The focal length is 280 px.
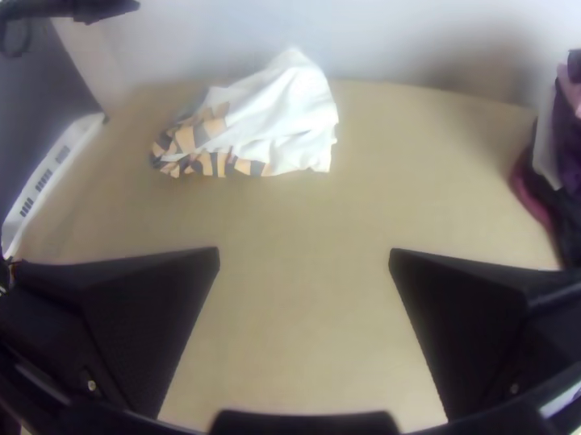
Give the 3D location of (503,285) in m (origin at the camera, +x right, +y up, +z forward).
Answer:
(0.045, -0.016, 0.045)

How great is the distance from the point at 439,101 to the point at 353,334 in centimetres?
38.2

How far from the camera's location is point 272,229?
33.0cm

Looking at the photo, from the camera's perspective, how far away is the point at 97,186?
0.491 meters

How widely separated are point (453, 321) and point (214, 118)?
1.196ft

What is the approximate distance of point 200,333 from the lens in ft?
0.908

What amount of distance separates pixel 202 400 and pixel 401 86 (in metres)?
0.549

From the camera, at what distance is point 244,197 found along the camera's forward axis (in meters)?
0.368

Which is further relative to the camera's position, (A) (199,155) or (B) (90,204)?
(B) (90,204)

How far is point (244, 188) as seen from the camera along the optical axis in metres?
0.377

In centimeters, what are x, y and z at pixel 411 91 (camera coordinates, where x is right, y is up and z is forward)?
(21.0, 21.5, 41.1)

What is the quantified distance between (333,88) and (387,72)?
0.174 meters

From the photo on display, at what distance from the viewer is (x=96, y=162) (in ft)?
1.818

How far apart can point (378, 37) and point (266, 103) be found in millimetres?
334

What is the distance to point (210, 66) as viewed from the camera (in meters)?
0.712

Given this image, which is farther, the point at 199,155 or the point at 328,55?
the point at 328,55

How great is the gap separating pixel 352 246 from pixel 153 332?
24.9 cm

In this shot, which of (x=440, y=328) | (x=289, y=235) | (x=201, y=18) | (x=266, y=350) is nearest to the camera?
(x=440, y=328)

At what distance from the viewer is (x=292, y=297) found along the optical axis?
10.97 inches

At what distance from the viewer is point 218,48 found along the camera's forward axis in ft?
2.113

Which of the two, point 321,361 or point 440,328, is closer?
point 440,328

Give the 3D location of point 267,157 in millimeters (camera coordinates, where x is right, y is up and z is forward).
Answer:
(-31, 79, 360)

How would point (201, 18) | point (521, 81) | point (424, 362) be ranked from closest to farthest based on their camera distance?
point (424, 362), point (521, 81), point (201, 18)
